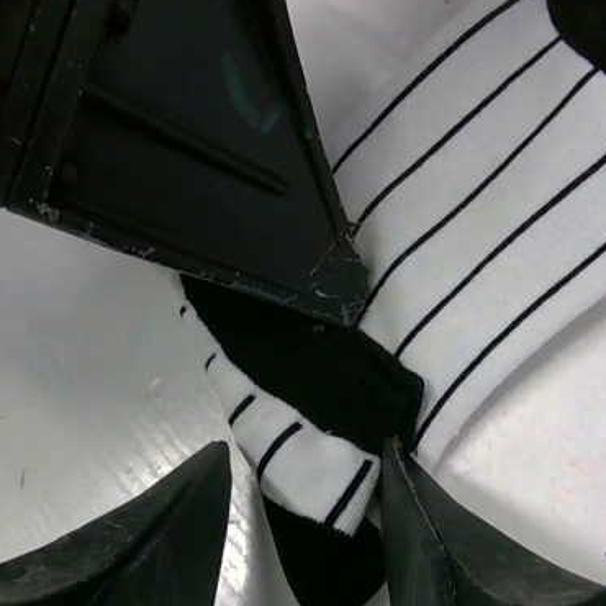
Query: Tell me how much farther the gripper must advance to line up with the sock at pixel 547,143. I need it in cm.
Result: Approximately 7.1 centimeters
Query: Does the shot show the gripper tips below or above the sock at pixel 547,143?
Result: Below
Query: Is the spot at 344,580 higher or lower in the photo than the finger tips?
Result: Lower
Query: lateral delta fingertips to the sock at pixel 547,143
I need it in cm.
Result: 6.2 centimeters right
